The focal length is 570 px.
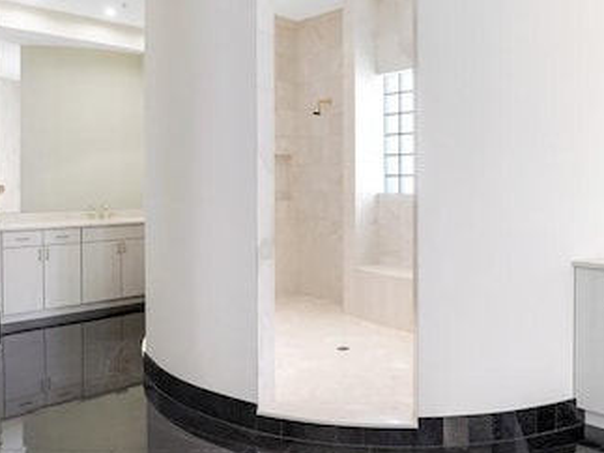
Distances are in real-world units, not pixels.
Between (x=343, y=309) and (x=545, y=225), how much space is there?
9.57ft

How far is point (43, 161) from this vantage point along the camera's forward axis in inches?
258

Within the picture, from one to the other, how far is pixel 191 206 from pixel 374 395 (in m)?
1.52

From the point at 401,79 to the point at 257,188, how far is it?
3007 mm

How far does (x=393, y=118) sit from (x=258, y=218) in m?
2.95

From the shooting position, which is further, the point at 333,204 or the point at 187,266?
the point at 333,204

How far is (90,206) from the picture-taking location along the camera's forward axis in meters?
6.79

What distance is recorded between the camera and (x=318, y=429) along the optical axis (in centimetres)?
301

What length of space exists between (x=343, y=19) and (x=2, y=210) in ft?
14.0

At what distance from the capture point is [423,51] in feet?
9.10

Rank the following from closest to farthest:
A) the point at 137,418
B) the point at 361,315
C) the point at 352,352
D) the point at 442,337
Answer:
the point at 442,337 < the point at 137,418 < the point at 352,352 < the point at 361,315

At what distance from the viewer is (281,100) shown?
241 inches

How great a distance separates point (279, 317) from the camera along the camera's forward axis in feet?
17.7

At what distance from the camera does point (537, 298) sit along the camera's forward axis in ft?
9.65

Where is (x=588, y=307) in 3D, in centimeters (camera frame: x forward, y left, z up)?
(296, -154, -44)

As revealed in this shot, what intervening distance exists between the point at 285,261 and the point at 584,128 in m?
3.86

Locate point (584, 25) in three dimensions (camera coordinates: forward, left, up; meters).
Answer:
(2.93, -1.55, 1.10)

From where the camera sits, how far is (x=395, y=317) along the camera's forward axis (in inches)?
196

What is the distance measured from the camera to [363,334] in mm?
4769

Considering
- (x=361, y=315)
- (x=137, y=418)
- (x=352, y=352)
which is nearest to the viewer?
(x=137, y=418)

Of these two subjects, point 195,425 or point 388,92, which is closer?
point 195,425

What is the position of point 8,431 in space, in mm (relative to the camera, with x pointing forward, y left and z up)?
(3340, 1545, -1080)
